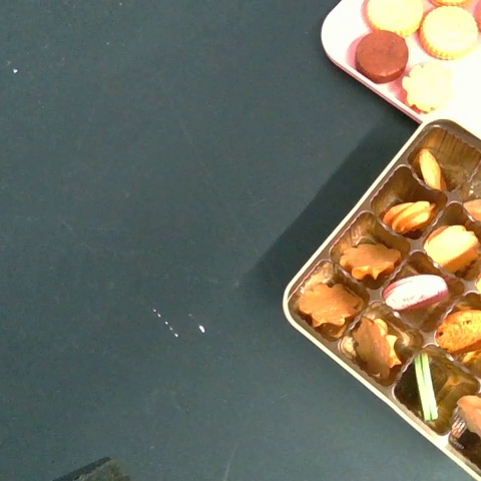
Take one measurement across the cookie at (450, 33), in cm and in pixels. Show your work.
Actual span ≈ 4.8 cm
Edges: (420, 33), (477, 33)
Span in pixels = 477 - 420 = 57 px
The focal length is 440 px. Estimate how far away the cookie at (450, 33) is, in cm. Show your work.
Distance from the camera = focal length × actual span / span in pixels = 440 × 4.8 / 57 = 37.1 cm
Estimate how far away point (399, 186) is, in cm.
31.0
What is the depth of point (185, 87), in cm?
38.2
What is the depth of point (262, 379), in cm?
32.6
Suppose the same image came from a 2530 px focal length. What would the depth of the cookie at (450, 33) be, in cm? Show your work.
Distance from the camera = focal length × actual span / span in pixels = 2530 × 4.8 / 57 = 213.1 cm
